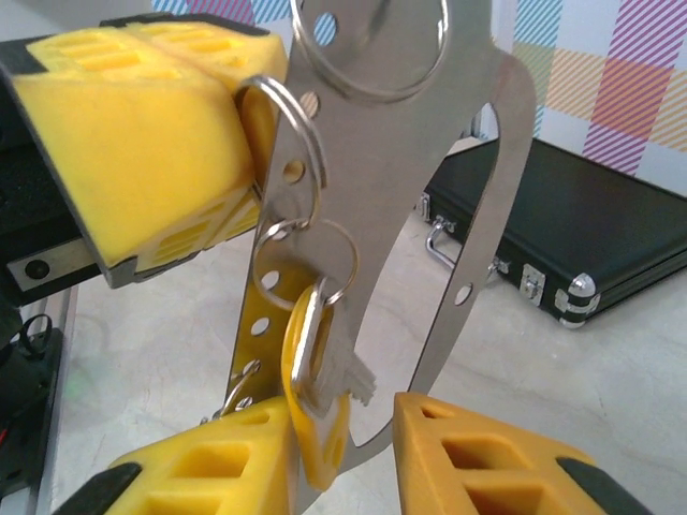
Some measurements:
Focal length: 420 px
Input: How far is the spot at (x=373, y=405) from me, looking through this camera? I need it in cm. Format: JSON
Output: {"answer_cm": 37.8}
Input: Roughly how far is the spot at (x=594, y=361) from the spot at (x=373, y=405) in the actual scene? I need it in cm. Format: JSON
Output: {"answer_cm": 20.7}
Input: is the spot at (x=235, y=60) more distant from the lens than the spot at (x=594, y=361)
Format: JSON
Output: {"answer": false}
Input: What is the direct line distance between the spot at (x=110, y=325) and the spot at (x=235, y=60)? I need it in cm. Format: JSON
Output: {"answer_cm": 51.8}
Input: Figure out whether the spot at (x=224, y=264) or the spot at (x=340, y=70) is nearer the camera. Format: JSON
Output: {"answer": "spot at (x=340, y=70)"}
